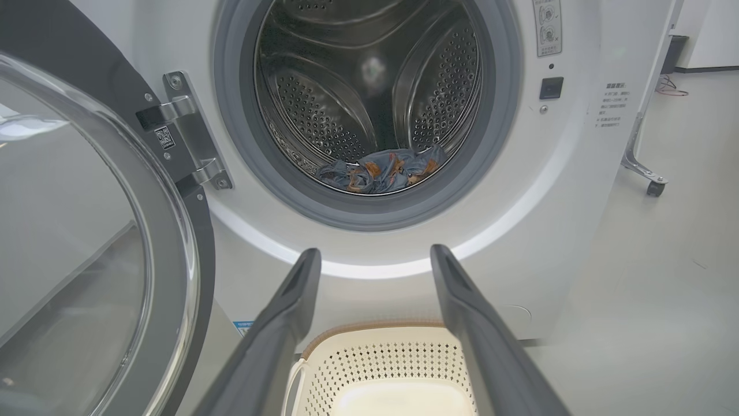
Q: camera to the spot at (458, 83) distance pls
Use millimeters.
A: Approximately 636 mm
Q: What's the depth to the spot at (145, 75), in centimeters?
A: Approximately 28.6 cm
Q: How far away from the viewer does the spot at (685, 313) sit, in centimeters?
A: Approximately 68.7 cm
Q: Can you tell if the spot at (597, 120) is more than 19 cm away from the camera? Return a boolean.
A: True
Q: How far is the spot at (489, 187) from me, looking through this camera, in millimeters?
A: Approximately 375 mm
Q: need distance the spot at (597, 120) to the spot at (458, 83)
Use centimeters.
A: Approximately 39.8 cm
